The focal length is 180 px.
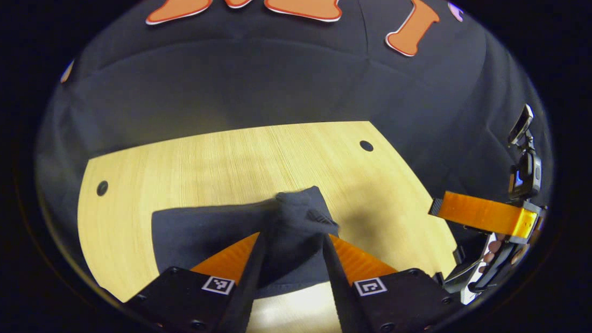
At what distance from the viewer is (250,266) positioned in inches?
3.46

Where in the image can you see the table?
(176, 158)

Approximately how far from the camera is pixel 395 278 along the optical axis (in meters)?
0.061

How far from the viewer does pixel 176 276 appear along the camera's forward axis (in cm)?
5.6

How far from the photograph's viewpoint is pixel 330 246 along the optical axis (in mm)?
119

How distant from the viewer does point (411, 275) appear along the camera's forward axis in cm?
5.9

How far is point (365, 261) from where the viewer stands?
0.091m

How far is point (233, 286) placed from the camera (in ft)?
0.203
